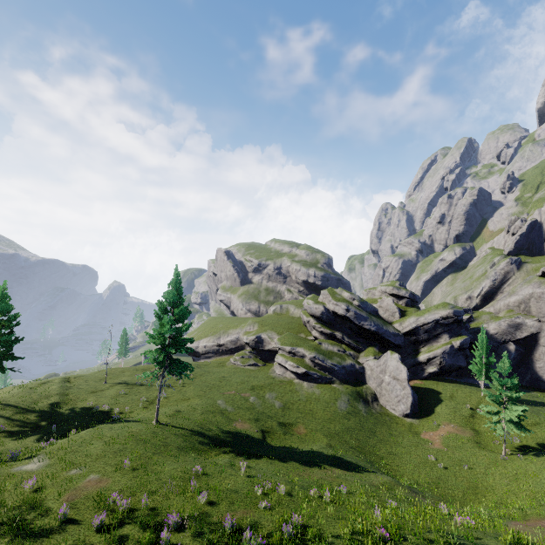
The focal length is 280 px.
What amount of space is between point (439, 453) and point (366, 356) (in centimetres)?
1766

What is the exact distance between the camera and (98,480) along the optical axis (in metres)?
17.6

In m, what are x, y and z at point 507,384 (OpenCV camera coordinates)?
(25.39, 12.30, 30.03)

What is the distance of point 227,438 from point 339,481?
11.1 meters

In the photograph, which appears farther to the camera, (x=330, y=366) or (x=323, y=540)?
(x=330, y=366)

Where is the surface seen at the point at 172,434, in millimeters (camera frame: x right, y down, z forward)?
(-8963, 14623, 24855)

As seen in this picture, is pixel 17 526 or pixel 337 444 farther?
pixel 337 444

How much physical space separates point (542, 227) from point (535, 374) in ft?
133

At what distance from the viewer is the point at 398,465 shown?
3036 cm

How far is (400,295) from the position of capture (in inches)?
2318

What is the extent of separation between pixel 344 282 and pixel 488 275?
107 feet

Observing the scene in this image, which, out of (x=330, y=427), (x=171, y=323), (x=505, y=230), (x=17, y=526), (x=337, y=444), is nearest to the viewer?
(x=17, y=526)

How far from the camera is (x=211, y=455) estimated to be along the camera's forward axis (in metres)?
24.1

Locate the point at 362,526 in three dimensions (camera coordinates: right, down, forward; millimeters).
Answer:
(4711, 13356, 14487)

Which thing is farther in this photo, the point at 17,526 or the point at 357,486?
the point at 357,486

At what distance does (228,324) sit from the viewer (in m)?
62.1

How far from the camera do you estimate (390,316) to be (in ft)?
179

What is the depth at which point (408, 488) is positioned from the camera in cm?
2365

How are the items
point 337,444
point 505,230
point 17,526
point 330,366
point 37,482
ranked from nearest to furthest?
point 17,526, point 37,482, point 337,444, point 330,366, point 505,230

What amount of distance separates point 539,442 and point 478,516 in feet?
71.9

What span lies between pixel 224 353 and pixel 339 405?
89.6ft

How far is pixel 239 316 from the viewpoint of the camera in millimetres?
74162

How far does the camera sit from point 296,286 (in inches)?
3079
